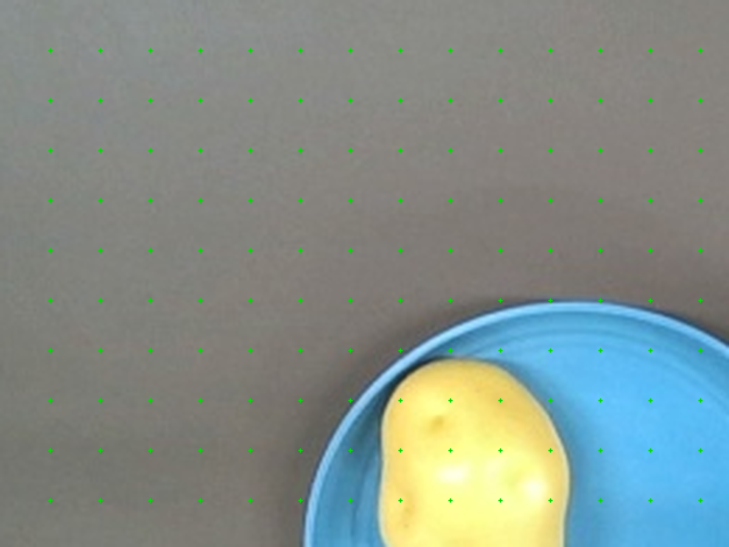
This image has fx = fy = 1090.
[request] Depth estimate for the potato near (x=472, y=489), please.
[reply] 359 mm.
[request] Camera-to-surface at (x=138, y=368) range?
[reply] 426 mm.
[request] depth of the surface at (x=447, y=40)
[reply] 384 mm.
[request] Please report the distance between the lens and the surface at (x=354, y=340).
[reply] 409 mm.
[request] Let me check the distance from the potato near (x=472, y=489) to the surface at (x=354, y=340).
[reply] 79 mm.
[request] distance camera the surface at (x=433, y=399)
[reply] 369 mm.
